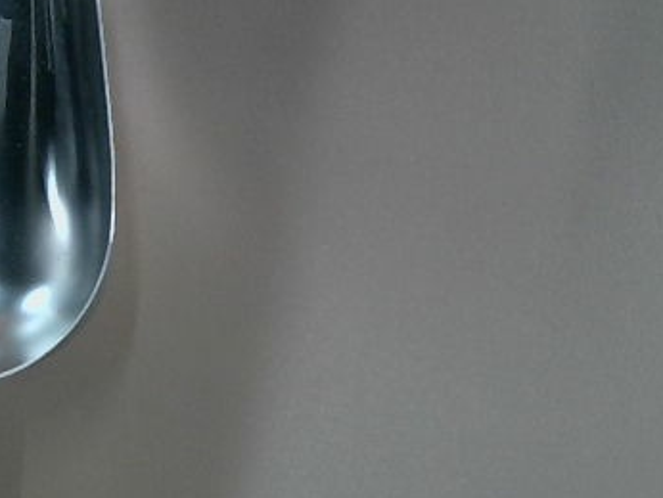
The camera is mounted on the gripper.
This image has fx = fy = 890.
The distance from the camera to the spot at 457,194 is 286 mm.
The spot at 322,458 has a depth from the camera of 299 mm.
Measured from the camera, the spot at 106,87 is 267 mm away.
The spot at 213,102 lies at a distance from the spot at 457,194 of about 84 mm.
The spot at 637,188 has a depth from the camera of 282 mm.
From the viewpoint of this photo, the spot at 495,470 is 296 mm away.
